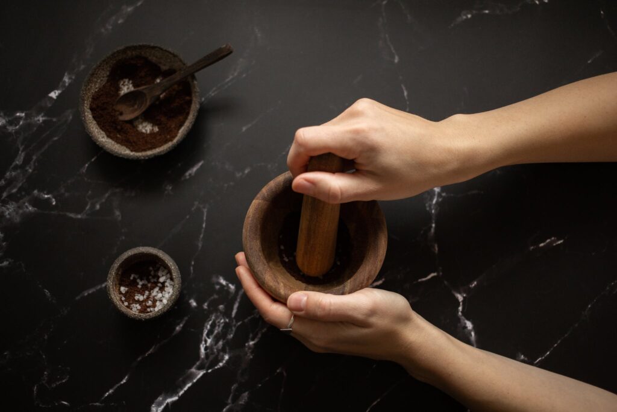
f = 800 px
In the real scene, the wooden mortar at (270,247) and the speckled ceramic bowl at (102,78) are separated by 222 millimetres, point to point.
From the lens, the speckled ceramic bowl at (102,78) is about 733 millimetres away.
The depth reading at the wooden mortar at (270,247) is 682 millimetres.
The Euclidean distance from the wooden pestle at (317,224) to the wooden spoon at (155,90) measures 205 millimetres.
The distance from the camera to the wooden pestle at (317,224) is 640 millimetres.
